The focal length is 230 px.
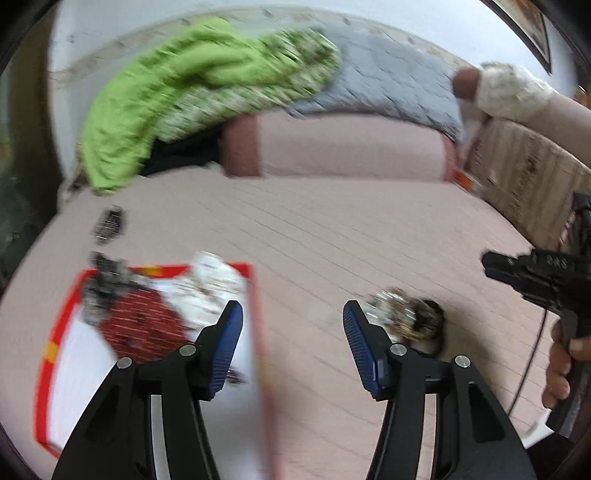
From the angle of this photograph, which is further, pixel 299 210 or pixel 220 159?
pixel 220 159

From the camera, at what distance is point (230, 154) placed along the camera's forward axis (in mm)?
568

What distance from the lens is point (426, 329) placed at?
0.23m

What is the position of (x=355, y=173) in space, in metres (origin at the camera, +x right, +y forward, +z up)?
(0.179, 0.621, 0.214)

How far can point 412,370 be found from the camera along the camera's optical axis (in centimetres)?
6.0

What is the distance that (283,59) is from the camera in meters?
0.45

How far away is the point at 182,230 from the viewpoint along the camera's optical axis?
36.3cm

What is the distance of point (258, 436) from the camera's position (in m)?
0.14

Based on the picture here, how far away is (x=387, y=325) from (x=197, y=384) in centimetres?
23.3

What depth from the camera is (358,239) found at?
0.37 m

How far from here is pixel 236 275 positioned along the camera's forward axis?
223mm

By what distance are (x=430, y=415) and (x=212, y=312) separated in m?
0.24

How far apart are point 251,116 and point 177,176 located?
0.828 ft

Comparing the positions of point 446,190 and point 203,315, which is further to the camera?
point 446,190

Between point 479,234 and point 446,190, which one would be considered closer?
point 479,234

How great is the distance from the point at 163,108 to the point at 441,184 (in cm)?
92.5

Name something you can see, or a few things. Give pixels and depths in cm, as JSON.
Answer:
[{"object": "grey sheer scrunchie", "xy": [101, 291], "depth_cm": 17.0}, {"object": "red-rimmed white tray", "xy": [255, 314], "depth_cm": 23.7}, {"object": "white patterned scrunchie", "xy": [210, 284], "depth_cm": 21.3}, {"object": "dark red dotted scrunchie", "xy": [142, 325], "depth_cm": 16.2}]

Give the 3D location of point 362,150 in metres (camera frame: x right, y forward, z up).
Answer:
(0.196, 0.588, 0.278)
